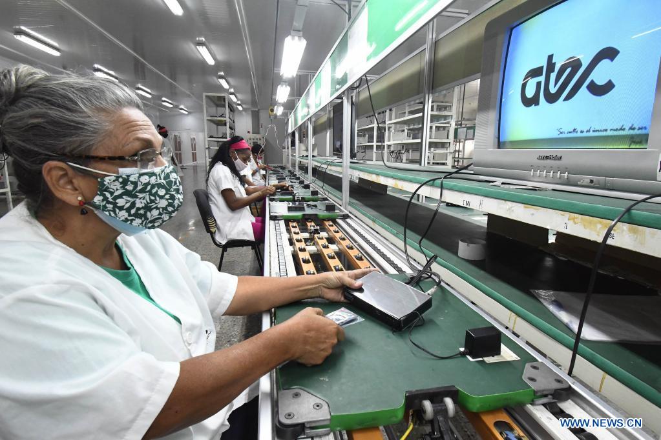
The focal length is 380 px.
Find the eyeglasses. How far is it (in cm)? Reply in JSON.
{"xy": [138, 159], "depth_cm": 50.1}
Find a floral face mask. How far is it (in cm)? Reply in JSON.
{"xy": [139, 197], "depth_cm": 50.8}
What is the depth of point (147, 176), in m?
0.51
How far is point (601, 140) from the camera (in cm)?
53.1
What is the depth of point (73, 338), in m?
0.35
